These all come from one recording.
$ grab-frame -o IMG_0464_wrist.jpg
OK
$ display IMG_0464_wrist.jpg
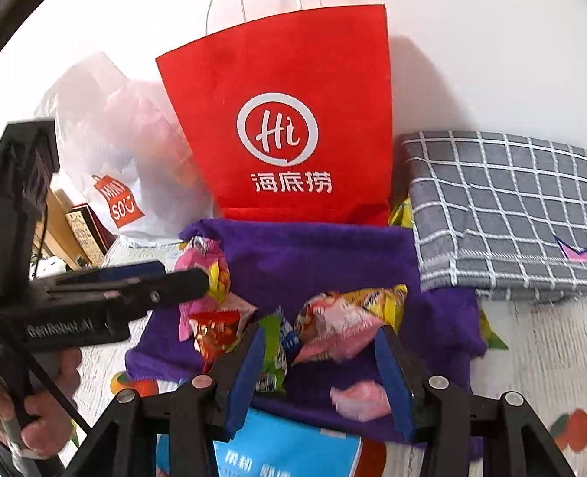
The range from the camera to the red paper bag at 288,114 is 0.235 m.
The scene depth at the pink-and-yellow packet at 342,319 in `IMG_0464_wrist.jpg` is 0.202 m.
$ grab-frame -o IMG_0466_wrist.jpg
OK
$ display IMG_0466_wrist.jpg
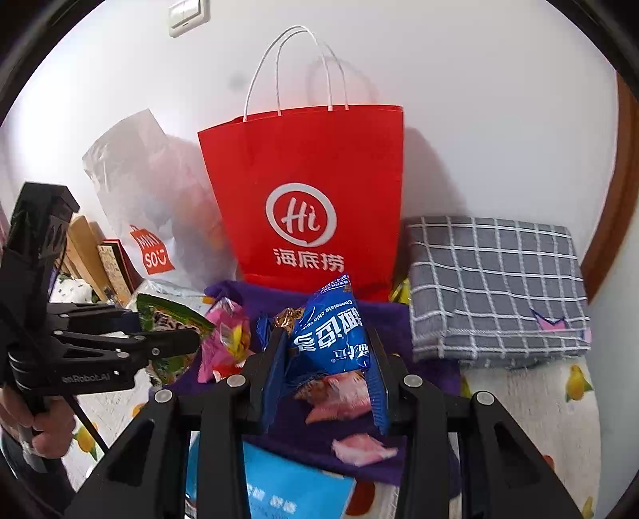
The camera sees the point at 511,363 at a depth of 0.239 m.
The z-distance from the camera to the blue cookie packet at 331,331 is 0.107 m.
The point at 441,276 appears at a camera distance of 0.301 m.
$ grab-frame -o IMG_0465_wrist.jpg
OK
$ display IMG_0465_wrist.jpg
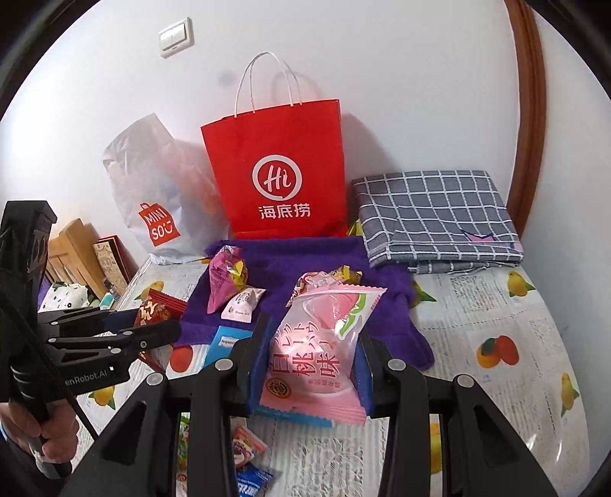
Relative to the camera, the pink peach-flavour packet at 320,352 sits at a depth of 0.093 m.
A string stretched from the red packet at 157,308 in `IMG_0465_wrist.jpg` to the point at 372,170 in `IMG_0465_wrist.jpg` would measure 0.470 m.
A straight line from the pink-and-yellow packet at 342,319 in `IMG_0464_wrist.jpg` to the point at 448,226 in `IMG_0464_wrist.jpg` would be 0.142 m long.
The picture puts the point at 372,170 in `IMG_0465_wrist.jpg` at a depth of 0.473 m.
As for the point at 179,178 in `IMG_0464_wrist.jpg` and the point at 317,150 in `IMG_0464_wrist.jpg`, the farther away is the point at 179,178 in `IMG_0464_wrist.jpg`.
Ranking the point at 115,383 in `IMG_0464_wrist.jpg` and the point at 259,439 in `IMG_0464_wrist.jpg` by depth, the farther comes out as the point at 115,383 in `IMG_0464_wrist.jpg`.
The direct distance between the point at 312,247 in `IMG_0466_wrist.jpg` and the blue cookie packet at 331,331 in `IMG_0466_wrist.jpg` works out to 0.203 m.
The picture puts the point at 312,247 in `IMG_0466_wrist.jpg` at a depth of 0.302 m.
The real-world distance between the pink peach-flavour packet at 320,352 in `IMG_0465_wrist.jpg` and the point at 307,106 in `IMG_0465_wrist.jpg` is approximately 0.332 m.
